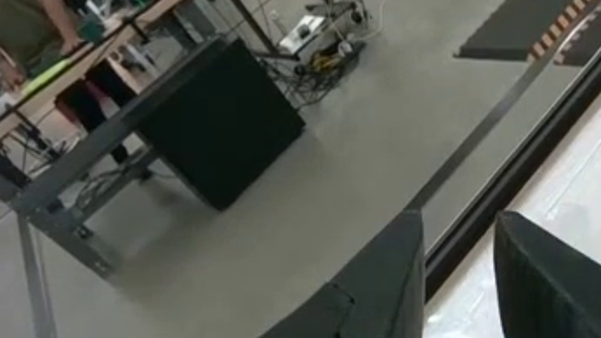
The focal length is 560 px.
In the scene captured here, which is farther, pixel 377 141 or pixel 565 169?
pixel 377 141

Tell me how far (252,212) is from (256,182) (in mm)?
225

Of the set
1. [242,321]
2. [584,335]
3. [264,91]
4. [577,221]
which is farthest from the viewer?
[264,91]

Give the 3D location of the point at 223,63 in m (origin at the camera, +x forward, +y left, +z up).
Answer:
(2.508, 0.320, 0.459)

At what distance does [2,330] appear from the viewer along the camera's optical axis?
9.623ft

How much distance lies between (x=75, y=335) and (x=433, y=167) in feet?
5.336

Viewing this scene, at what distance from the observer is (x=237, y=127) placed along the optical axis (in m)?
2.614

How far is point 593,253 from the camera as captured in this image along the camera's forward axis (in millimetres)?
425

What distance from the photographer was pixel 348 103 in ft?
8.893

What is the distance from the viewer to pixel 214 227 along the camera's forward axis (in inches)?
100.64

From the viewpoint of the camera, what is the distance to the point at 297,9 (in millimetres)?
3594

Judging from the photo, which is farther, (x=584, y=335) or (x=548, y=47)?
(x=548, y=47)

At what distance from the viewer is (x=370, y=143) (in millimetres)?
2341

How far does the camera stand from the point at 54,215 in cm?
273.2

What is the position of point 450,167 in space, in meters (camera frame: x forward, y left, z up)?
(1.924, -0.527, 0.005)

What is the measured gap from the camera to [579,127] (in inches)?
21.15

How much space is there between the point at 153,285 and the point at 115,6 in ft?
3.960

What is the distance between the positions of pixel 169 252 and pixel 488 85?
5.088 feet

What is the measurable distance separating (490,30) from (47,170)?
197.8 centimetres

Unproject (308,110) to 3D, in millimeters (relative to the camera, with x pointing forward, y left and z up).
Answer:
(2901, -50, 302)

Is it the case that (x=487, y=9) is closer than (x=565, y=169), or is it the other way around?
(x=565, y=169)

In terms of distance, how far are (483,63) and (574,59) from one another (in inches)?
17.39

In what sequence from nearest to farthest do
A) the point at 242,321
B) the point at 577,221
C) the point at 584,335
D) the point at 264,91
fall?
1. the point at 584,335
2. the point at 577,221
3. the point at 242,321
4. the point at 264,91
